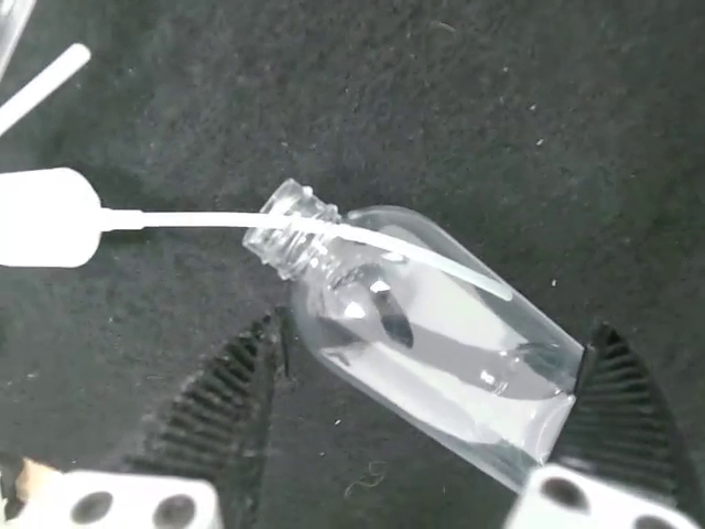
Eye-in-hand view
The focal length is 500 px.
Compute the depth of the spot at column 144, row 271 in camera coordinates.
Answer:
It's roughly 13.7 cm from the lens.
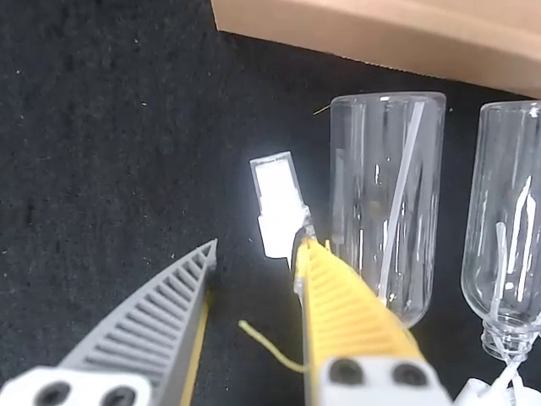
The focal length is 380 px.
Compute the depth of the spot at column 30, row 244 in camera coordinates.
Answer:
It's roughly 16.7 cm from the lens.
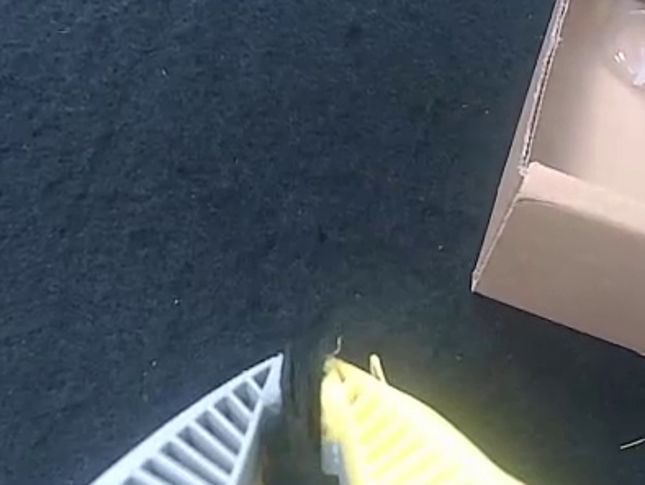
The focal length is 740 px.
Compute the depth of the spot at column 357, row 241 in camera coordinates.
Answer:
It's roughly 21.6 cm from the lens.
